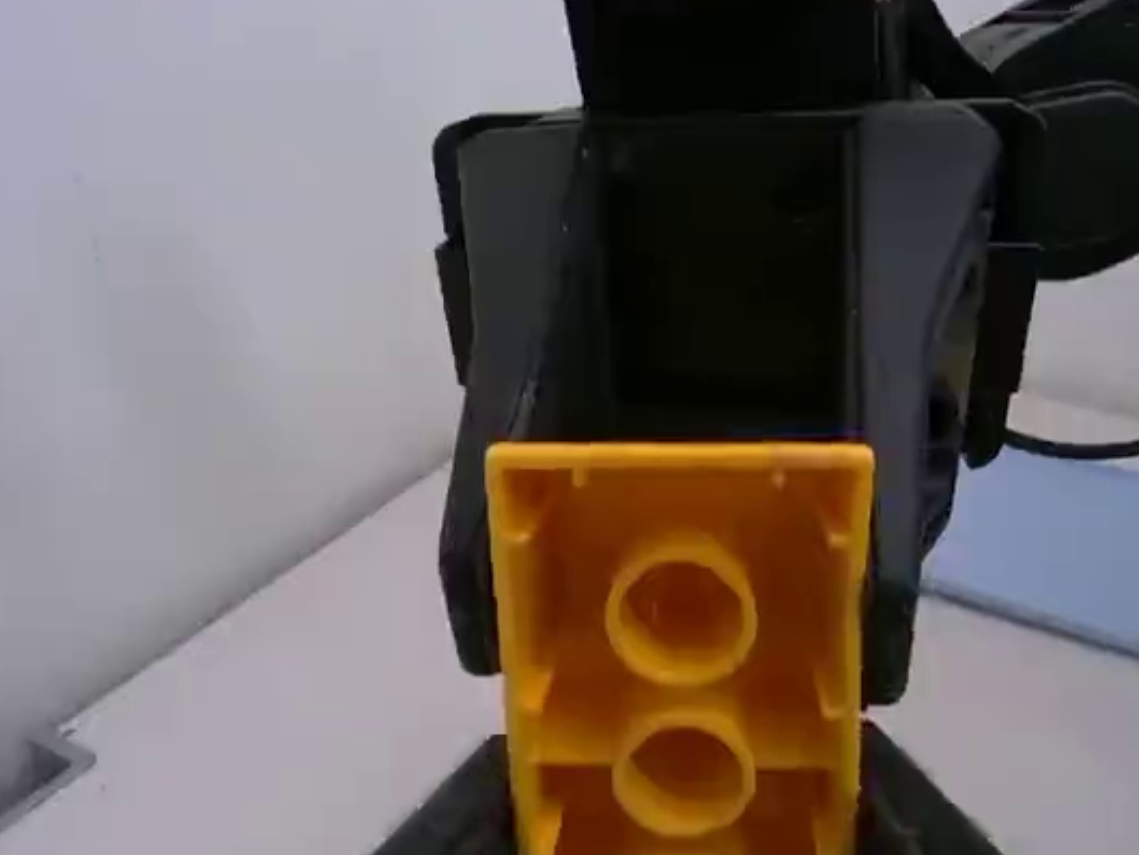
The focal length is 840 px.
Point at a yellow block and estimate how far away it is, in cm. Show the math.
Location: (681, 578)
Edge pixels: (507, 709), (858, 709)
Size in the image = 858 - 507 = 351 px
Actual size: about 3.1 cm
Distance from the camera = focal length * actual size / size in the image = 840 * 3.1 / 351 = 7.4 cm
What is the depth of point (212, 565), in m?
0.468
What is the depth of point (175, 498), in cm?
43.4
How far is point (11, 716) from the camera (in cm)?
38.0
